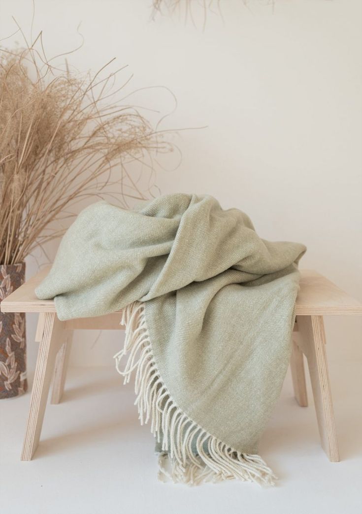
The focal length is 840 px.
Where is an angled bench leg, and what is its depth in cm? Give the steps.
Pixel: (319, 380)
Endpoints: (309, 316), (333, 461)
Size in pixels = sqrt((333 - 309)^2 + (461 - 316)^2) = 147 px
True size ≈ 38.4 cm
Depth = focal length * true size / size in pixels = 840 * 38.4 / 147 = 219.4 cm
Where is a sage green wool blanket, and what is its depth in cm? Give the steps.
Pixel: (188, 323)
Endpoints: (134, 210), (264, 481)
Size in pixels = sqrt((264 - 134)^2 + (481 - 210)^2) = 301 px
True size ≈ 76.2 cm
Depth = focal length * true size / size in pixels = 840 * 76.2 / 301 = 212.7 cm
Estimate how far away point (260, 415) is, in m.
2.094
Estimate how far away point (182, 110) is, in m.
2.871
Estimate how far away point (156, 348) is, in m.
2.104
